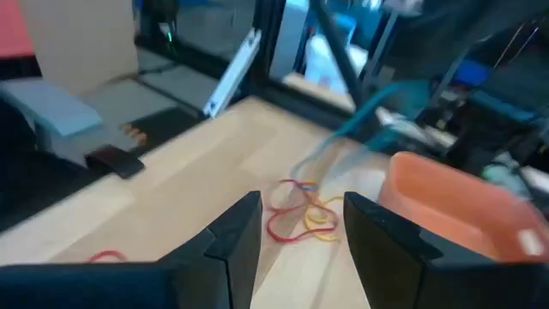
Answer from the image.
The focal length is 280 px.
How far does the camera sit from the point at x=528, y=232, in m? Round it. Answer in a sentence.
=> Looking through the camera, the point at x=528, y=232 is about 0.3 meters away.
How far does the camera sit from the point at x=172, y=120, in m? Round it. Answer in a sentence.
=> Looking through the camera, the point at x=172, y=120 is about 1.9 meters away.
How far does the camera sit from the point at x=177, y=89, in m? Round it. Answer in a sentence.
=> Looking through the camera, the point at x=177, y=89 is about 2.2 meters away.
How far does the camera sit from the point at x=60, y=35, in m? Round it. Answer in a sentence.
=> Looking through the camera, the point at x=60, y=35 is about 1.7 meters away.
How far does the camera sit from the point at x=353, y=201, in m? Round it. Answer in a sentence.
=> Looking through the camera, the point at x=353, y=201 is about 0.1 meters away.
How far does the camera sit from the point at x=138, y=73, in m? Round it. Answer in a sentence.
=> Looking through the camera, the point at x=138, y=73 is about 2.3 meters away.
